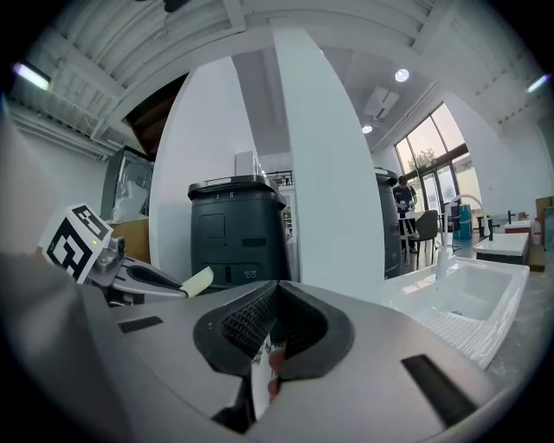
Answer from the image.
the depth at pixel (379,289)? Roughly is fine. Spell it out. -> Twenty-six centimetres.
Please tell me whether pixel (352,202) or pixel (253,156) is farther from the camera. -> Pixel (253,156).
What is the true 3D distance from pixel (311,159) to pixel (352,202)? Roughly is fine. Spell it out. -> Fourteen centimetres.
